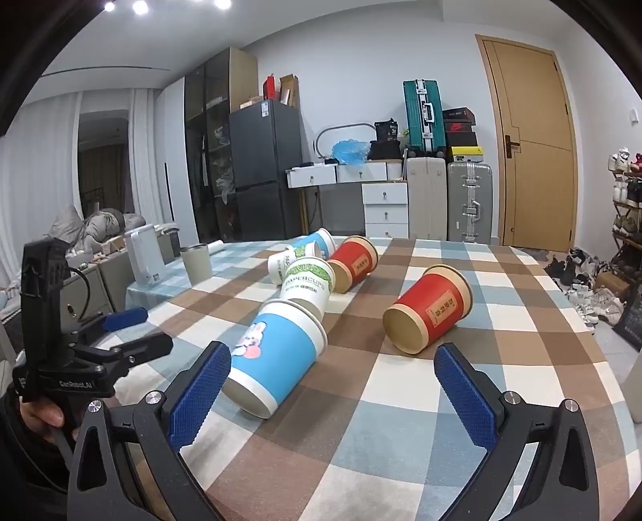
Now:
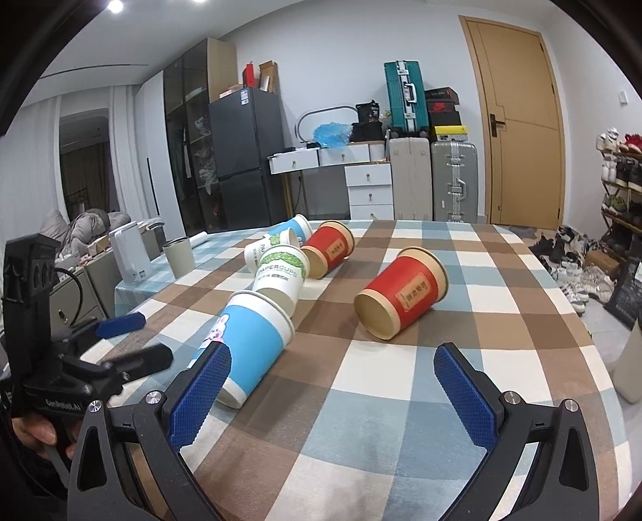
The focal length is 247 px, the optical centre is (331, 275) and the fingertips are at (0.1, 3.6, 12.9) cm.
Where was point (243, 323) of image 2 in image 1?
[279, 332]
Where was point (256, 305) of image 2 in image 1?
[292, 315]
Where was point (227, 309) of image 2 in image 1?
[261, 317]
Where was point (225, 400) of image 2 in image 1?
[252, 409]
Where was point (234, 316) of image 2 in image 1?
[270, 324]
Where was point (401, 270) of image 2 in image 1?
[430, 287]
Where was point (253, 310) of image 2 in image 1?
[289, 320]
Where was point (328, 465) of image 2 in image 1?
[357, 474]
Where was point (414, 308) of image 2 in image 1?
[441, 324]
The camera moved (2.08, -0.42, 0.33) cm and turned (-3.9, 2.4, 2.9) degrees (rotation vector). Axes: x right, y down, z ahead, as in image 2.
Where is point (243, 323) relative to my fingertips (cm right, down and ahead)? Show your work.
In image 1: (279, 332)
Lens distortion: too large to triangulate
Depth by eye ≈ 18.3 cm
Right of the camera ≈ -7.0 cm
Down from the camera ≈ 3.8 cm
From the fingertips = (right, down, depth) - fingertips = (-7.0, 3.8, 18.3) - (0.1, 3.6, 12.9) = (-7.1, 0.2, 5.4) cm
Between the fingers? no
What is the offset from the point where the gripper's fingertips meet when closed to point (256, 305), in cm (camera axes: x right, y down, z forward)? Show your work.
In image 1: (292, 315)
Lens distortion: too large to triangulate
Depth by eye ≈ 19.5 cm
Right of the camera ≈ -6.2 cm
Down from the camera ≈ 2.5 cm
From the fingertips = (right, down, depth) - fingertips = (-6.2, 2.5, 19.5) - (0.1, 3.6, 12.9) = (-6.3, -1.1, 6.6) cm
Between the fingers? no
